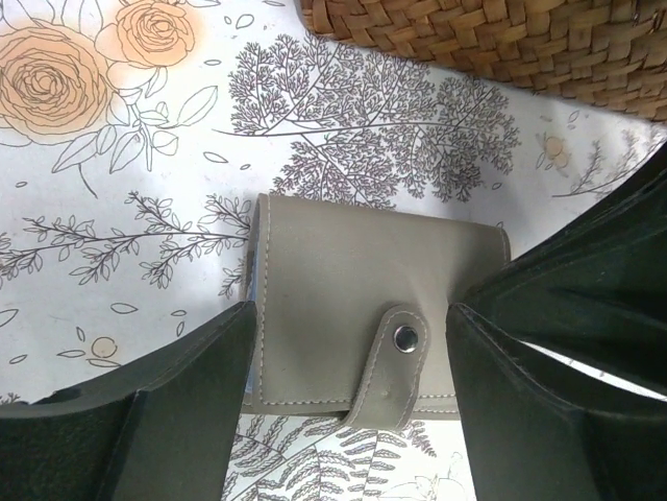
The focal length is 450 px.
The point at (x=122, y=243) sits 15.8cm from the camera.
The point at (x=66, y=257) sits 15.3cm from the camera.
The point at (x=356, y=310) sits 15.8cm from the camera.
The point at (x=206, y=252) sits 16.5cm from the camera.
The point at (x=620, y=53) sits 17.2cm from the camera.
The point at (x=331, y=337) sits 15.5cm from the camera.
